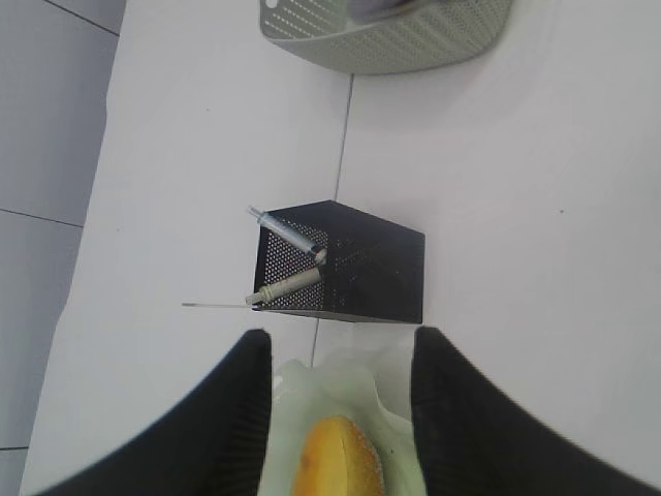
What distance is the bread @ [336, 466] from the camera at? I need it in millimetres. 340 mm
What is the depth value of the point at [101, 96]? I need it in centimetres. 91.1 cm
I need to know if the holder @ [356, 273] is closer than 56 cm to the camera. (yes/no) yes
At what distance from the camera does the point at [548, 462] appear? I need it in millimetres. 68 mm
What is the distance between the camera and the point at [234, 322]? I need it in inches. 21.0 in
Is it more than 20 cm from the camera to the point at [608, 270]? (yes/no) yes
